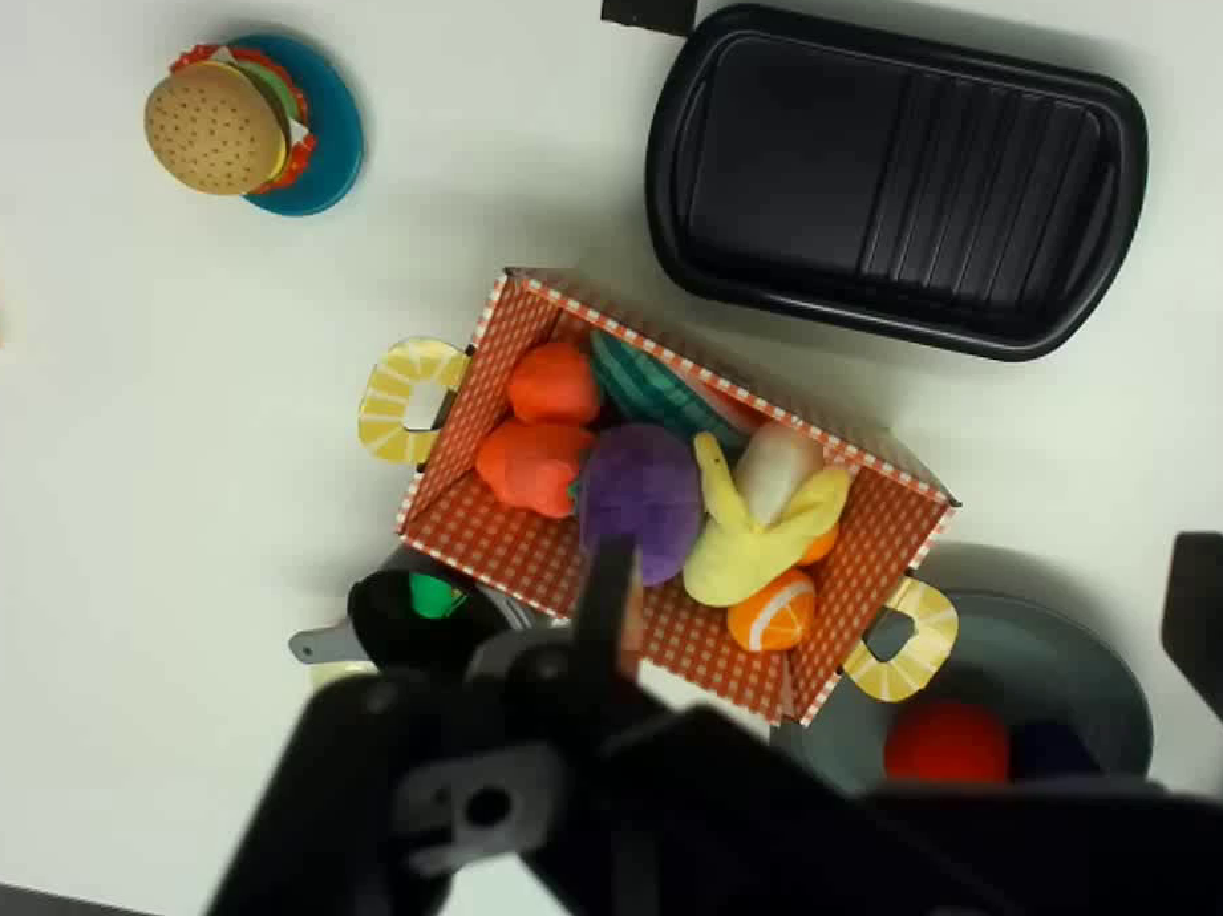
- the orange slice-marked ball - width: 0.055 m
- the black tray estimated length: 0.265 m
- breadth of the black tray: 0.154 m
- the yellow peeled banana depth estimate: 0.533 m
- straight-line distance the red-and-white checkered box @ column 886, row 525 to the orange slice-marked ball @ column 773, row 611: 0.082 m
